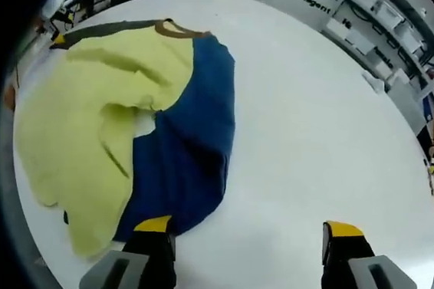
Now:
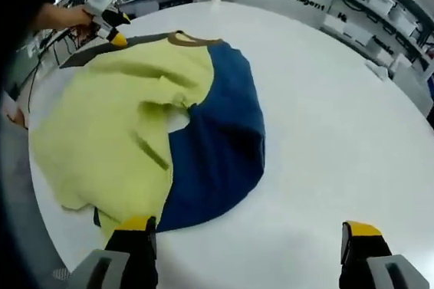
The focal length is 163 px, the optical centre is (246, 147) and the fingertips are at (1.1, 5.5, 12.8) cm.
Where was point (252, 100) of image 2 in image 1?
[227, 108]
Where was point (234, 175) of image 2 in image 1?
[192, 195]
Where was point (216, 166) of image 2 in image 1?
[175, 182]
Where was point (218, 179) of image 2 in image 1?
[176, 197]
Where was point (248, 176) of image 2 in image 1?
[206, 198]
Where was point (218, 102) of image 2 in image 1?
[187, 108]
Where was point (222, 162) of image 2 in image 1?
[182, 178]
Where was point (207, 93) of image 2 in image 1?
[179, 97]
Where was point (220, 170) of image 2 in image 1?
[179, 187]
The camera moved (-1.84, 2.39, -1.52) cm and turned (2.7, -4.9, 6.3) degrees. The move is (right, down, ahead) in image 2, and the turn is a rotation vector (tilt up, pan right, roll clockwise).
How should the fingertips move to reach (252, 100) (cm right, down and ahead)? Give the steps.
In image 1: (227, 108)
Lens distortion: small
Corrected for the turn = (227, 108) rotated by (-2.7, 4.9, -6.3) degrees = (237, 118)
Parallax in y = 118 - 100 = 18 px
Pixels from centre = 118 - 147 = -29 px
Depth = (focal length × move down - pixels from centre × move ahead) / parallax = (163 × 2.39 - (-29) × (-1.52)) / 18 = (389.57 - 44.08) / 18 = 345.49 / 18 = 19.2 cm
Right of the camera ≈ 0.8 cm
Down from the camera ≈ -5.8 cm
Offset = (right, down, depth) - fingertips = (0.8, -5.8, 19.2) - (1.1, 5.5, 12.8) = (-0.3, -11.3, 6.4) cm
Between the fingers? no
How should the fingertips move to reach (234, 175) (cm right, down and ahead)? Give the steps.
In image 1: (192, 195)
Lens distortion: too large to triangulate
Estimated depth ≈ 13.9 cm
Right of the camera = (x - centre x) × depth / focal length = (234 - 246) × 13.9 / 163 = -1.0 cm
Down from the camera = (y - centre y) × depth / focal length = (175 - 147) × 13.9 / 163 = 2.4 cm
Offset = (right, down, depth) - fingertips = (-1.0, 2.4, 13.9) - (1.1, 5.5, 12.8) = (-2.1, -3.1, 1.1) cm
Between the fingers? no
